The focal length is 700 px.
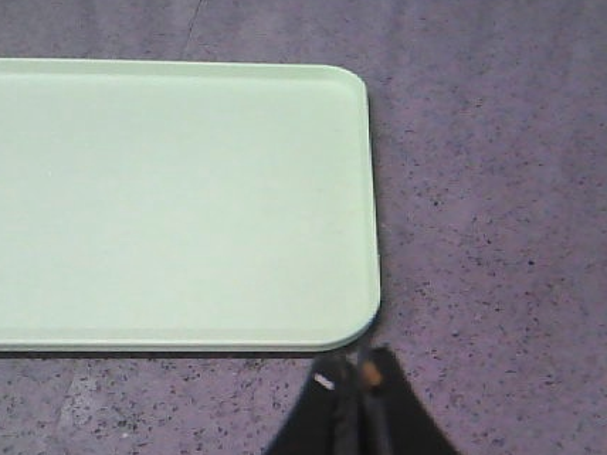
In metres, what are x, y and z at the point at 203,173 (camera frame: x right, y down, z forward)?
(-0.063, -0.034, 0.444)

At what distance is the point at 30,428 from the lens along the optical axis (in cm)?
31.6

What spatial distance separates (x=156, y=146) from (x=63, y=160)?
0.190 ft

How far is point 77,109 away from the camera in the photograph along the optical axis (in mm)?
495

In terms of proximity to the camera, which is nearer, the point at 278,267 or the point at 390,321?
the point at 390,321

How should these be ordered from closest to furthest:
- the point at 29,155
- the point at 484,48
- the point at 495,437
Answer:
the point at 495,437, the point at 29,155, the point at 484,48

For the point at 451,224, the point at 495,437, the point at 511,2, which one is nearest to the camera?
the point at 495,437

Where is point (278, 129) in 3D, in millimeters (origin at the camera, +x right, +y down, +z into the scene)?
(-17, -67, 479)

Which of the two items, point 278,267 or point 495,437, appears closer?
point 495,437

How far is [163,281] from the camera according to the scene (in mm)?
377

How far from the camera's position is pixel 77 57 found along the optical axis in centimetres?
55.3

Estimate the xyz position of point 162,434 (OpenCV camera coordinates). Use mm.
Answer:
(-61, 91, 312)

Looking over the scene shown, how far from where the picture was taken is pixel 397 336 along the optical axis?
1.142 feet

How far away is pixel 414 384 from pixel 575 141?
0.769ft

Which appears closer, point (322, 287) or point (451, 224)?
point (322, 287)

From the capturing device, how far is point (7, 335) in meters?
0.345

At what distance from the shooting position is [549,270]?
0.380m

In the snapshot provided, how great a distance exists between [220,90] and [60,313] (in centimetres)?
21.9

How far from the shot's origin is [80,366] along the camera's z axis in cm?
34.0

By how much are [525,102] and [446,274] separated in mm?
191

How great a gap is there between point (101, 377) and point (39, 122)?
8.72 inches

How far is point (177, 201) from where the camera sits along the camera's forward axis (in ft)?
1.390

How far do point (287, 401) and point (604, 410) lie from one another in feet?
0.476
